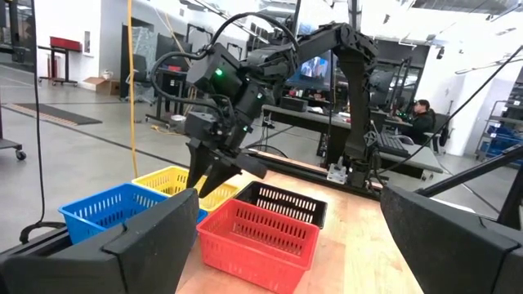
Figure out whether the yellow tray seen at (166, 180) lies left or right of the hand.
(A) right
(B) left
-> B
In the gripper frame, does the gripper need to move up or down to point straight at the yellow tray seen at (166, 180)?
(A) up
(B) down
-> B
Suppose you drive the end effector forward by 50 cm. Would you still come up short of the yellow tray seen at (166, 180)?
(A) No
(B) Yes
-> A
